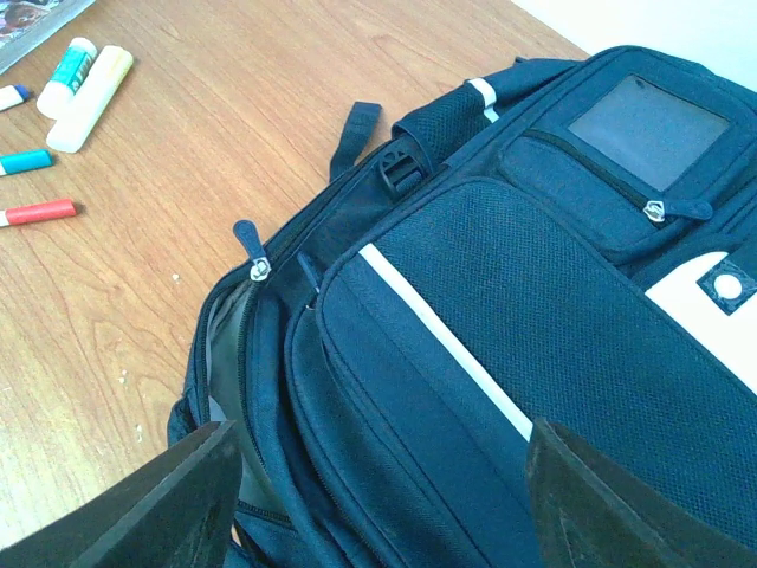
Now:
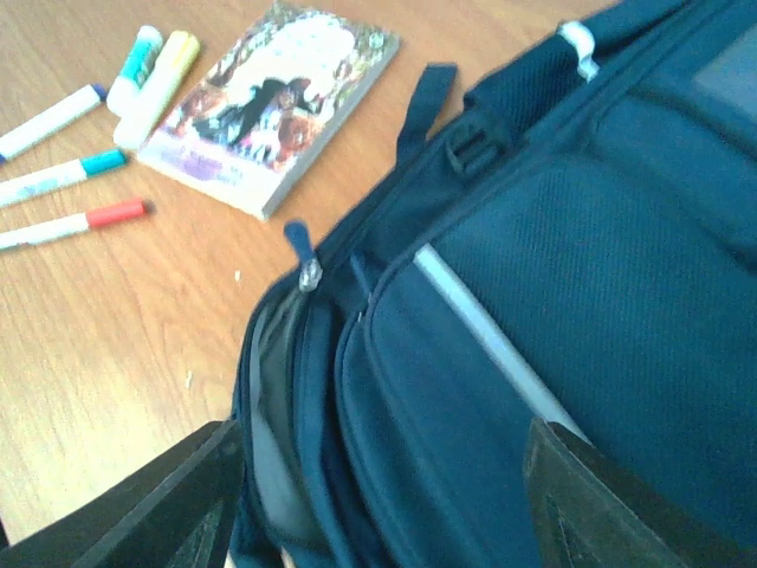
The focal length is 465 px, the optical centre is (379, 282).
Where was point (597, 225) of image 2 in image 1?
[507, 231]
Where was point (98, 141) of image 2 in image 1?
[20, 140]
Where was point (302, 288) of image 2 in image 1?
[253, 278]
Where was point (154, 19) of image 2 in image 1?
[87, 33]
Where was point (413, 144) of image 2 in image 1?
[345, 168]
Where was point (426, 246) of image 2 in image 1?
[368, 245]
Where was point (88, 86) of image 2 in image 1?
[10, 87]
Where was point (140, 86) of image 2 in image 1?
[74, 92]
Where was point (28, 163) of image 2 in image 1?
out of view
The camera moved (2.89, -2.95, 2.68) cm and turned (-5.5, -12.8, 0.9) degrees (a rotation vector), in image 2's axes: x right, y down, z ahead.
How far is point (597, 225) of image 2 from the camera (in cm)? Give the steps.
Same point in image 1: (507, 231)
Lens distortion: small
Corrected for the turn = (507, 231) rotated by (5.5, 12.8, -0.9) degrees = (630, 175)
Disparity in y = 175 - 225 = -50 px
Pixels from centre = 175 - 282 = -107 px
Depth = (focal length * move down - pixels from centre * move ahead) / disparity = (465 * (-2.95) - (-107) * 2.68) / (-50) = (-1371.75 - (-286.76)) / (-50) = -1084.99 / (-50) = 21.7 cm
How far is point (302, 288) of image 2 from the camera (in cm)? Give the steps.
Same point in image 1: (253, 278)
Lens distortion: small
Corrected for the turn = (253, 278) rotated by (5.5, 12.8, -0.9) degrees = (359, 235)
Disparity in x = 359 - 302 = 57 px
Pixels from centre = 359 - 379 = -20 px
Depth = (focal length * move right - pixels from centre * move ahead) / disparity = (465 * 2.89 - (-20) * 2.68) / 57 = (1343.85 - (-53.6)) / 57 = 1397.45 / 57 = 24.5 cm
